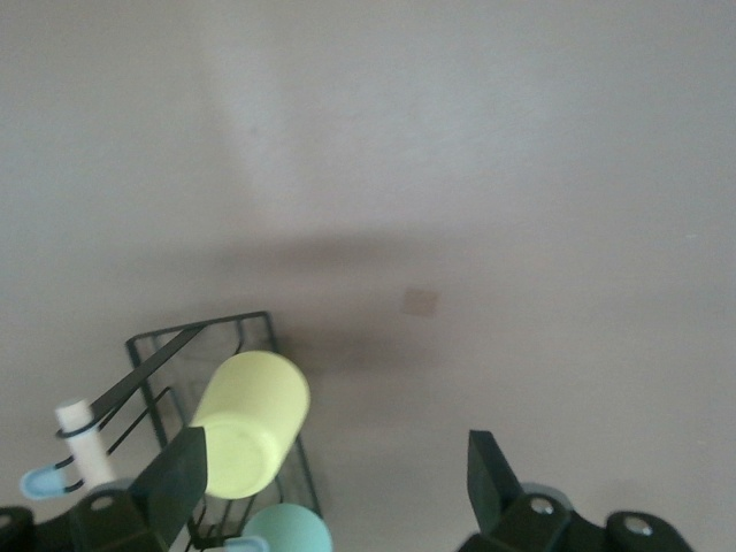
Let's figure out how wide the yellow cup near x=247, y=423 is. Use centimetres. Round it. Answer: About 7 cm.
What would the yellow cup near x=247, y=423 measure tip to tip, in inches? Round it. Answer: About 4 in.
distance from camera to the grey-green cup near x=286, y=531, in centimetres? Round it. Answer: About 33 cm.
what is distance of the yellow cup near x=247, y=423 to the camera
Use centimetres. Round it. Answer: About 26 cm.
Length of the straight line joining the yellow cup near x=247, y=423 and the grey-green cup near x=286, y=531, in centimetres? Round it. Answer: About 13 cm.
